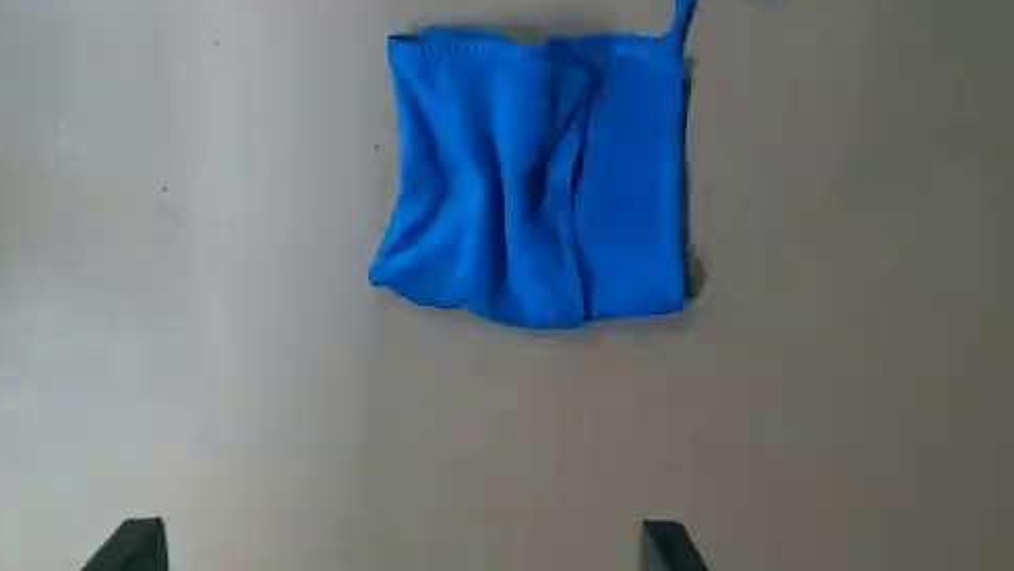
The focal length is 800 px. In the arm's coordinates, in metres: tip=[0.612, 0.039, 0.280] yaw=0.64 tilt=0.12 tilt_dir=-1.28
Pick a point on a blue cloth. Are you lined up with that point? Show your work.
Blue cloth: at (541, 201)
Where the gripper would land: (459, 238)
Offset right in the image: about 0.040 m
Offset up in the image: about 0.017 m
Image right, in the arm's axes = (cos(yaw), sin(yaw)) = (cos(0.64), sin(0.64)) = (0.802, 0.597)
Image up, in the arm's axes = (-sin(yaw), cos(yaw)) = (-0.597, 0.802)
Move = offset right * image right + offset up * image up = 0.040 * (0.802, 0.597) + 0.017 * (-0.597, 0.802) = (0.022, 0.038) m
Goal = tip + move = (0.612, 0.039) + (0.022, 0.038) = (0.634, 0.077) m
Distance to move = sqrt(0.022^2 + 0.038^2) = 0.044 m
Lined up (within 0.02 m)? 0.044 >= 0.02, so no
